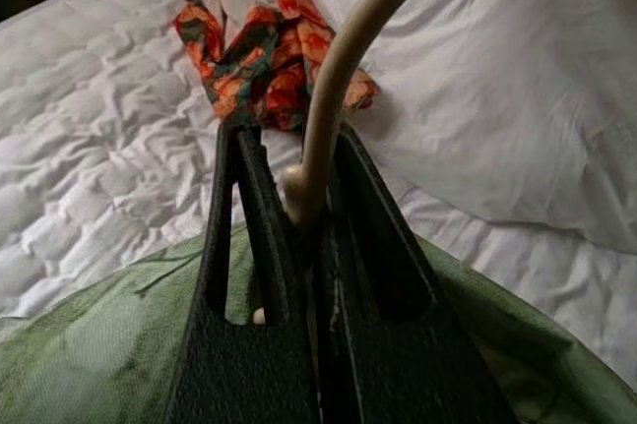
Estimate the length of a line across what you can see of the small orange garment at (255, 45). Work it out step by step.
Actual size ≈ 22.8 cm
Edges: (202, 80), (316, 8)
Apparent size = √((316 − 202)² + (80 − 8)²) = 135 px
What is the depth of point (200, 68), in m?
1.058
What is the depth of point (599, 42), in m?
0.911
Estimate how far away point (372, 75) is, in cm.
99.7
